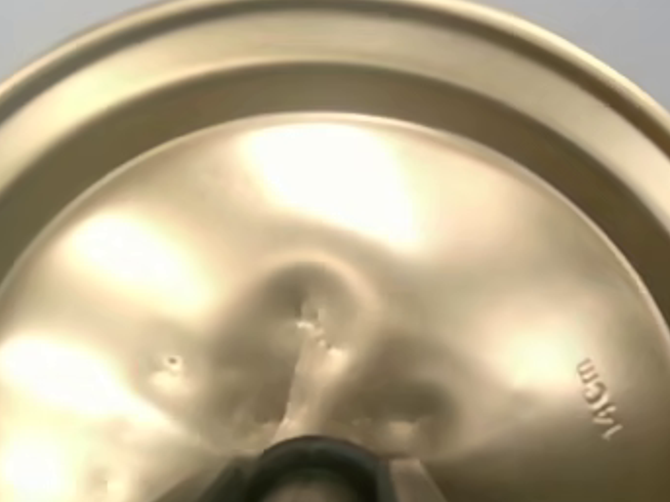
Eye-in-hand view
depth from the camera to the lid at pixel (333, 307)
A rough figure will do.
15 cm.
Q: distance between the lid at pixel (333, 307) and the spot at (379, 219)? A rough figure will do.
2 cm.
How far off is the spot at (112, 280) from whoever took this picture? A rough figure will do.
15 cm.
